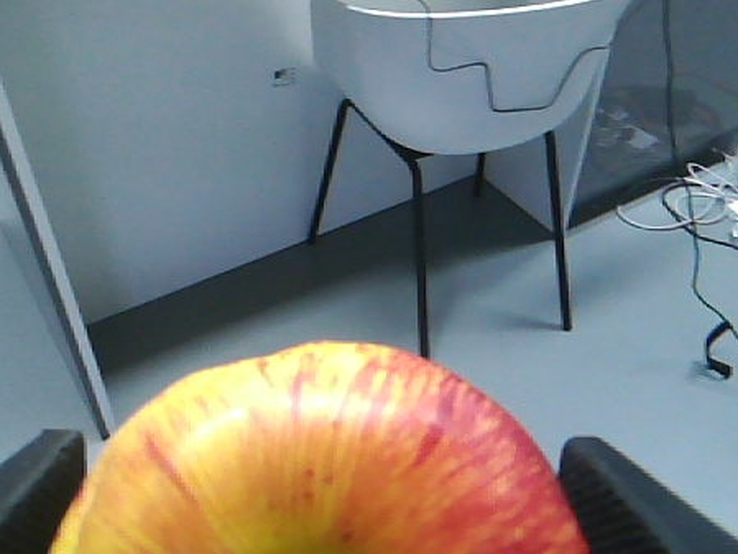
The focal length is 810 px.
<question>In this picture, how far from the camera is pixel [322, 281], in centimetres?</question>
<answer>188.0 centimetres.</answer>
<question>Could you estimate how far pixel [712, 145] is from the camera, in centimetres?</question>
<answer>219.9 centimetres.</answer>
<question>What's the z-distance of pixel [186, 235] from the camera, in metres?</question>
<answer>1.769 metres.</answer>
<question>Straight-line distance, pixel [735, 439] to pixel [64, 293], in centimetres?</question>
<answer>125.8 centimetres.</answer>
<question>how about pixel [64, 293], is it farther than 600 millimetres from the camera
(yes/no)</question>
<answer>Yes.</answer>
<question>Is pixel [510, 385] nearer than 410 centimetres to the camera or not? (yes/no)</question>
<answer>Yes.</answer>
